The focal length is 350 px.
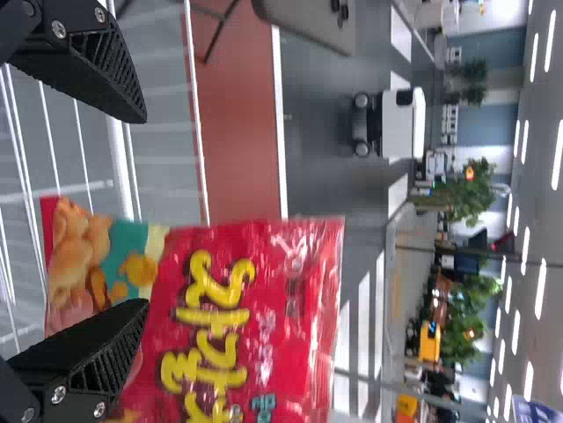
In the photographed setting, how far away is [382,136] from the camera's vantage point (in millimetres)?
3695

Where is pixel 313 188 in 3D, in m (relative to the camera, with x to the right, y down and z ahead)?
(0.249, -0.188, 3.074)

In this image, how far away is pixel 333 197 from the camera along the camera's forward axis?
350.7 cm

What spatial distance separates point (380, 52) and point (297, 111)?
2600mm

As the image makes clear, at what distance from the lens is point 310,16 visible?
1036 mm

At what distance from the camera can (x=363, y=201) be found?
443.9 cm

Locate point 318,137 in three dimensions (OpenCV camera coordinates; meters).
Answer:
(0.286, -0.629, 3.054)

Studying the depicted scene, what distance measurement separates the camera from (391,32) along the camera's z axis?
16.403ft

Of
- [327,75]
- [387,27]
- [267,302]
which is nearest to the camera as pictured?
[267,302]

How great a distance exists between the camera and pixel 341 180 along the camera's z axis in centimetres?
367.0

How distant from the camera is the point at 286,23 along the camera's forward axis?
915 millimetres

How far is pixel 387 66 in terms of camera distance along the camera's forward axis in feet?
16.215

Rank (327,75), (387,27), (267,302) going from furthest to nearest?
(387,27)
(327,75)
(267,302)

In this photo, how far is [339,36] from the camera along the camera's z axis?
1250 mm

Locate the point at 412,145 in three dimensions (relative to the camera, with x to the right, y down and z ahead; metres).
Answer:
(1.296, -0.651, 3.541)

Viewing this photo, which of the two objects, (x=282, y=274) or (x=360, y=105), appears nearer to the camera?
(x=282, y=274)

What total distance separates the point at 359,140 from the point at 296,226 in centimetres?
385.2

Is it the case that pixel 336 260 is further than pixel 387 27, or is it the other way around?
pixel 387 27

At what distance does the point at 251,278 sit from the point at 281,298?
0.023 m

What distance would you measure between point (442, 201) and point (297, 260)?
7.514 meters

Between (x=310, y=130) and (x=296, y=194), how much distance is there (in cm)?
56.2

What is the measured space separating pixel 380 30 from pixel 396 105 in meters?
1.680

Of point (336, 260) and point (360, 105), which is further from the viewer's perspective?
point (360, 105)
